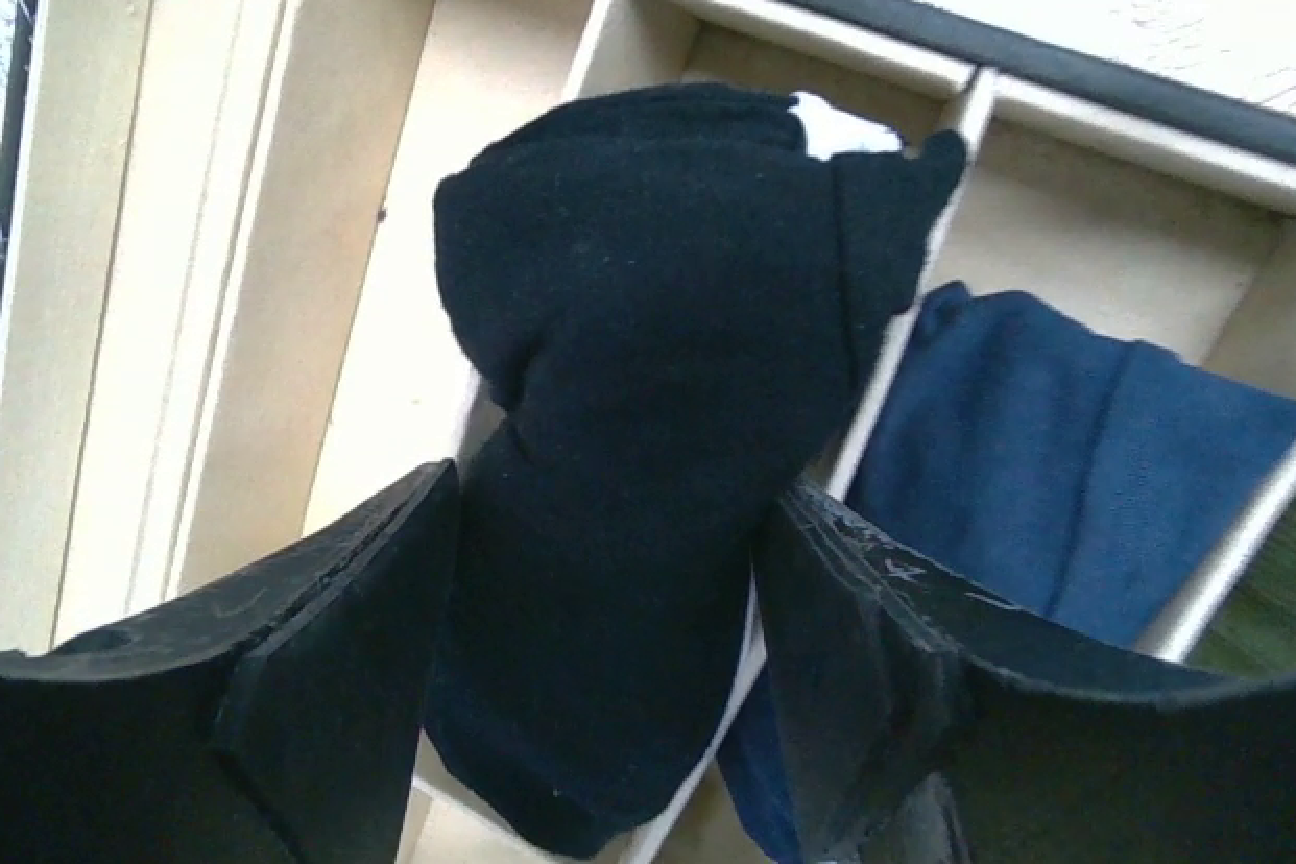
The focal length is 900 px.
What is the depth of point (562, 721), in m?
0.136
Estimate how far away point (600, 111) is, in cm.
12.4
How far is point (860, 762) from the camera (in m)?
0.090
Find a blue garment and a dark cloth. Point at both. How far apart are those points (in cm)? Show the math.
Blue garment: at (1069, 460), depth ≈ 13.0 cm
Dark cloth: at (681, 266), depth ≈ 11.4 cm
Difference across the image ≈ 6.3 cm
Depth difference = 13.0 − 11.4 = 1.6 cm
Total distance = √(difference across the image² + depth difference²) = √(6.3² + 1.6²) = 6.5 cm
